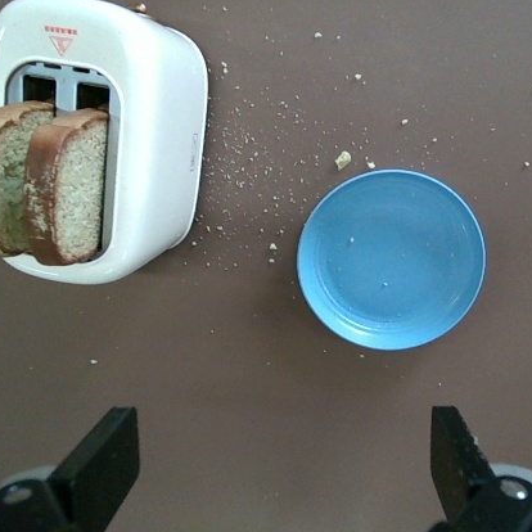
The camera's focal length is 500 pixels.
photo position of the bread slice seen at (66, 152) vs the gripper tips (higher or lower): higher
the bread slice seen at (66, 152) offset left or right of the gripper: left: 15.4 cm
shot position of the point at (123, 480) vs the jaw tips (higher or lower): lower
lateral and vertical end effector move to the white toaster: left: 16.9 cm / up: 17.4 cm
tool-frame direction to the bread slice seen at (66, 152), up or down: up
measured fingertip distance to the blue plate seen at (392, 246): 39.0 cm
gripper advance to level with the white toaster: 21.1 cm
